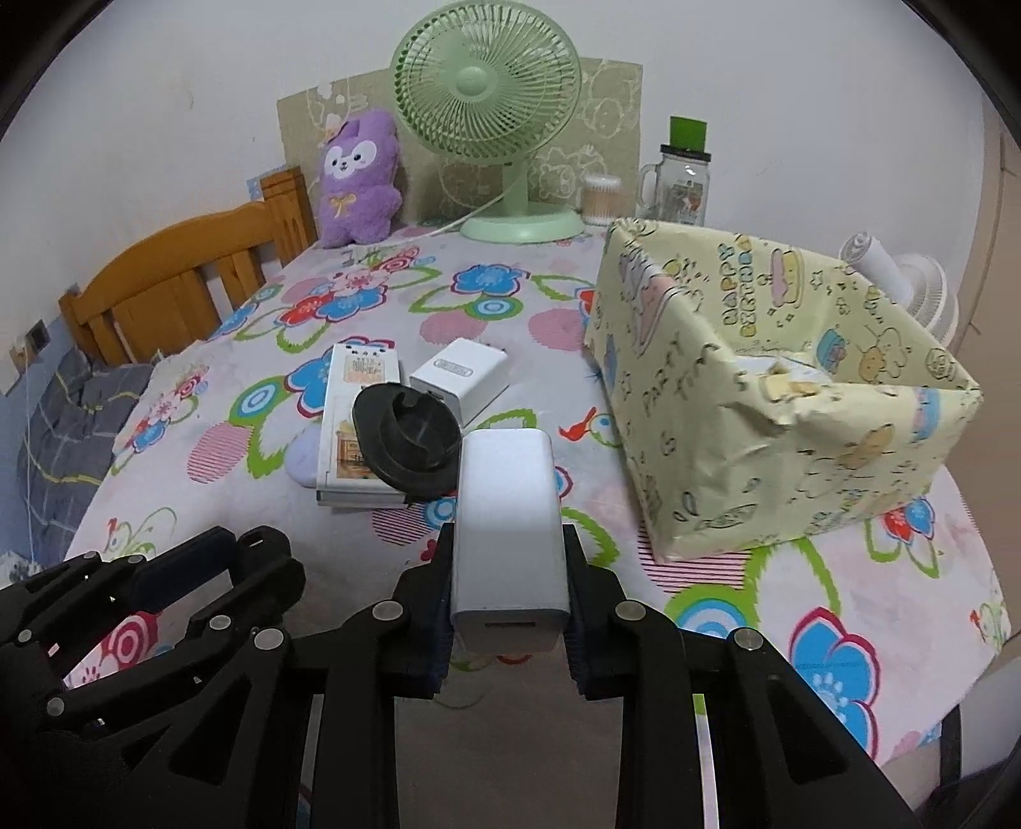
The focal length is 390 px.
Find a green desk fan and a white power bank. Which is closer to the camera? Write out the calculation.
Green desk fan: pixel (476, 99), depth ≈ 29.3 cm
White power bank: pixel (508, 594), depth ≈ 8.3 cm
Comparison: 8.3 < 29.3
Answer: white power bank
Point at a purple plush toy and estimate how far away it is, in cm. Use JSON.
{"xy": [359, 203], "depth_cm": 45.9}
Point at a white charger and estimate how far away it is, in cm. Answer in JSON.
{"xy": [466, 375], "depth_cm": 21.3}
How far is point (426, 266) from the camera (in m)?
0.408
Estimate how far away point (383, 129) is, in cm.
43.0
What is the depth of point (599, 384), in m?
0.242
